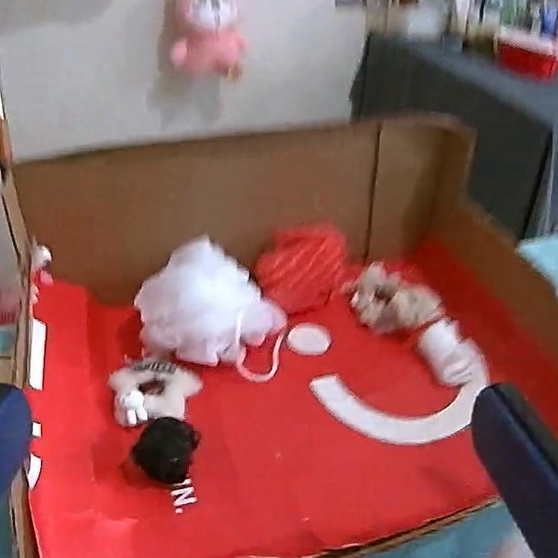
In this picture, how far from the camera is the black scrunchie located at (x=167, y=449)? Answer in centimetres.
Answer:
27.9 centimeters.
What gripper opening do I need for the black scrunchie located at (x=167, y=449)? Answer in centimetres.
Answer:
3.4 centimeters.
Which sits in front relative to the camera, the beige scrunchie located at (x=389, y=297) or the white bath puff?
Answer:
The white bath puff.
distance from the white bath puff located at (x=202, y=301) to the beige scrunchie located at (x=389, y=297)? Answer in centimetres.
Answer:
16.7 centimeters.
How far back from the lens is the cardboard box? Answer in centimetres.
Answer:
40.4 centimeters.
